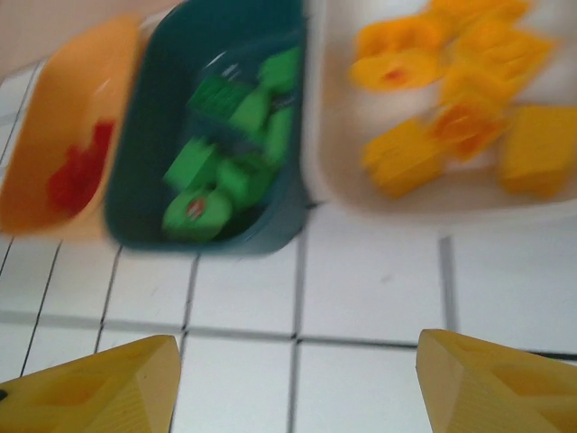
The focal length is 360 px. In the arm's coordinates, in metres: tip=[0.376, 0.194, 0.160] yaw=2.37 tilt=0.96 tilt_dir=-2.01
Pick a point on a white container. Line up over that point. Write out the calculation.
White container: pixel (347, 116)
Going straight down, the gripper lands at: (397, 367)
Offset right in the picture ≈ -0.010 m
Offset up in the picture ≈ 0.178 m
Picture right, in the arm's axes = (cos(yaw), sin(yaw)) = (cos(2.37), sin(2.37)) = (-0.717, 0.697)
Picture up, in the arm's axes = (-sin(yaw), cos(yaw)) = (-0.697, -0.717)
Move = offset right · picture right + offset up · picture up = -0.010 · (-0.717, 0.697) + 0.178 · (-0.697, -0.717) = (-0.117, -0.135) m
New position = tip + move = (0.376, 0.194) + (-0.117, -0.135) = (0.259, 0.059) m
Length of the move = √((-0.117)² + (-0.135)²) = 0.179 m
Lined up before the move (within 0.02 m)? 0.179 ≥ 0.02, so no
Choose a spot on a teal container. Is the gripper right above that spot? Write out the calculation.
Teal container: pixel (205, 38)
Going straight down, the gripper lands at: (397, 367)
Offset right in the picture ≈ -0.137 m
Offset up in the picture ≈ 0.303 m
Picture right, in the arm's axes = (cos(yaw), sin(yaw)) = (cos(2.37), sin(2.37)) = (-0.717, 0.697)
Picture up, in the arm's axes = (-sin(yaw), cos(yaw)) = (-0.697, -0.717)
Move = offset right · picture right + offset up · picture up = -0.137 · (-0.717, 0.697) + 0.303 · (-0.697, -0.717) = (-0.113, -0.313) m
New position = tip + move = (0.376, 0.194) + (-0.113, -0.313) = (0.263, -0.119) m
Length of the move = √((-0.113)² + (-0.313)²) = 0.333 m
Lined up (within 0.02 m)? 0.333 ≥ 0.02, so no
